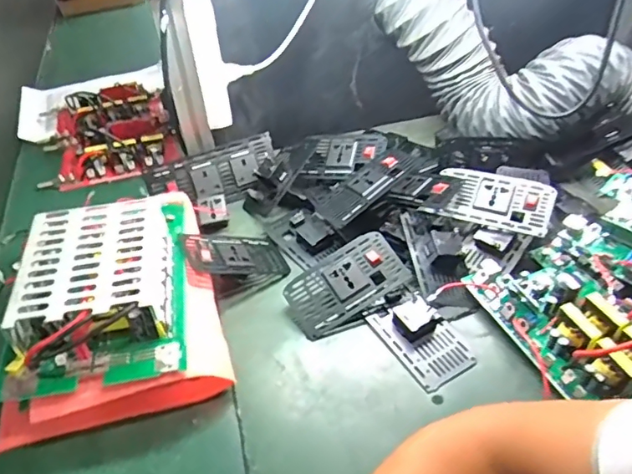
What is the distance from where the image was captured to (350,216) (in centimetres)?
61.3

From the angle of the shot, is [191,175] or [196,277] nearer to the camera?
[196,277]

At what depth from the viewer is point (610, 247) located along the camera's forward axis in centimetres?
61.2

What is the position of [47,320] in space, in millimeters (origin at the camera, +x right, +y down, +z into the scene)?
(-250, 77, 470)

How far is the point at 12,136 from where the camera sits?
0.870 meters

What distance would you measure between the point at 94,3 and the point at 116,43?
0.360 ft

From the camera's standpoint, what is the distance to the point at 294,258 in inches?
25.95

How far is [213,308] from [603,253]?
0.444m

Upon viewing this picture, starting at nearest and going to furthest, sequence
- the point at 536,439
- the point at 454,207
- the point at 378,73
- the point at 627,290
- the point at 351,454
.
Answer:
the point at 536,439 < the point at 351,454 < the point at 627,290 < the point at 454,207 < the point at 378,73

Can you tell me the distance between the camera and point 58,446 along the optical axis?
1.634ft

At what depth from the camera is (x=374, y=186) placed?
631 mm

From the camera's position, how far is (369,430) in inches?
19.76

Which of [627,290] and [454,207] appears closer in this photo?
[627,290]

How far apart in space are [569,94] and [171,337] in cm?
56.5

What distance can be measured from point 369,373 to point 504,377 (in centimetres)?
13.2

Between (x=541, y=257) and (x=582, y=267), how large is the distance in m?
0.042

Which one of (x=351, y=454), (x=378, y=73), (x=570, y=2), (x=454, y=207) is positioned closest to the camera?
(x=351, y=454)

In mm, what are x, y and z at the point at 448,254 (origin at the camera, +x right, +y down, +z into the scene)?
(147, 19, 592)

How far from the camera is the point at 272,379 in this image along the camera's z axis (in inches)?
21.60

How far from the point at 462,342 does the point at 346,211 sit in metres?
0.194

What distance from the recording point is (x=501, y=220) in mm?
609

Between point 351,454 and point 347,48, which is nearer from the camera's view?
point 351,454

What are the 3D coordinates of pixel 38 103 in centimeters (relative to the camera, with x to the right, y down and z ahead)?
(-53.9, -25.9, 96.7)
